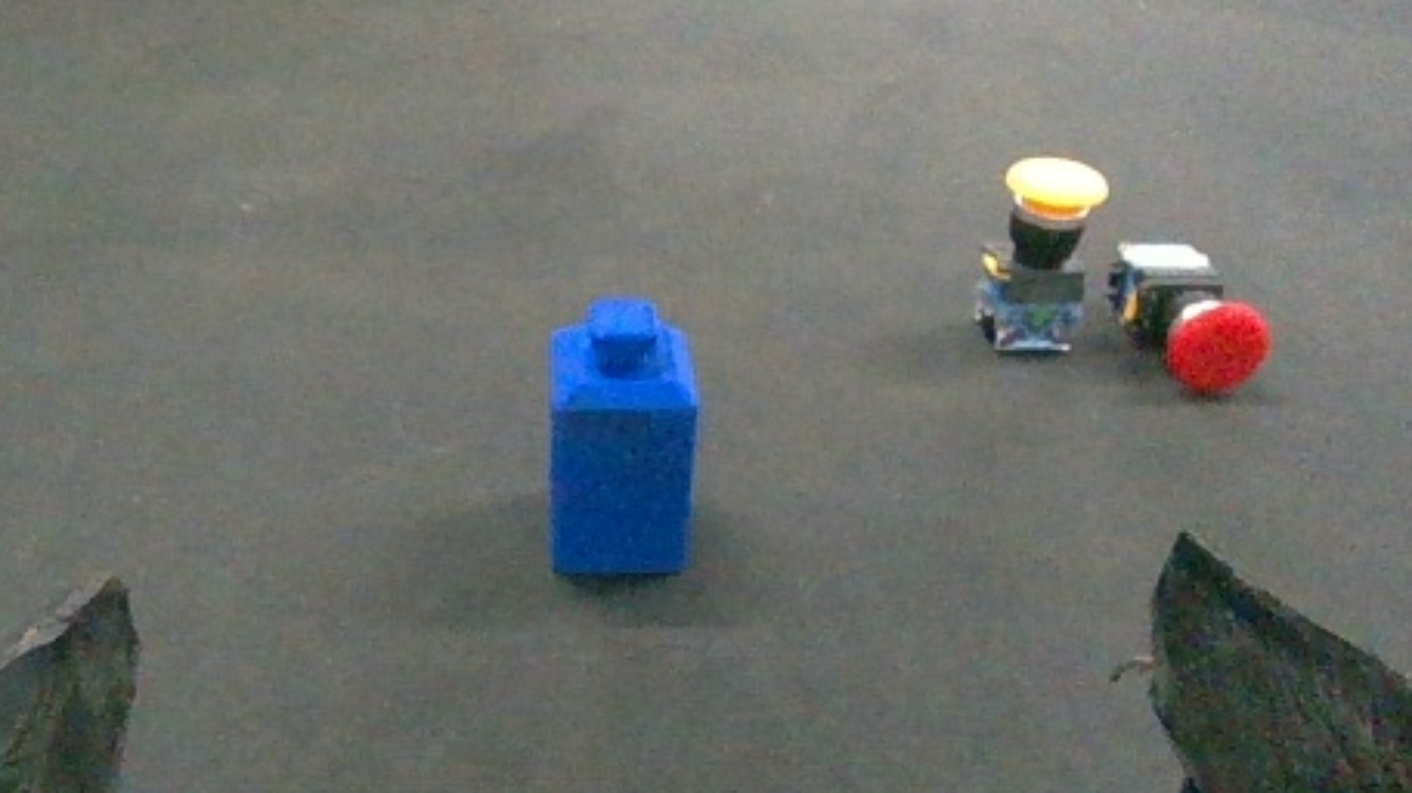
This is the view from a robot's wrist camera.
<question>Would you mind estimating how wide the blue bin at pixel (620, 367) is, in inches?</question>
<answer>roughly 1.8 in</answer>
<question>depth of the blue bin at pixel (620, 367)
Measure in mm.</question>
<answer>roughly 396 mm</answer>
